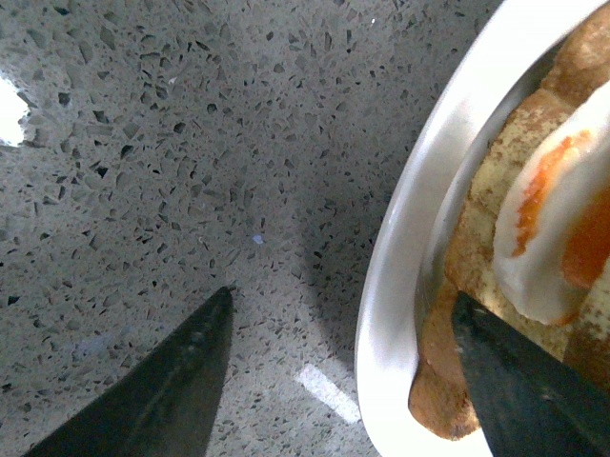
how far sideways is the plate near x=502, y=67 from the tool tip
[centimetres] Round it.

right: 3

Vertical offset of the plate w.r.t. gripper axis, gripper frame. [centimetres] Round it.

up: 6

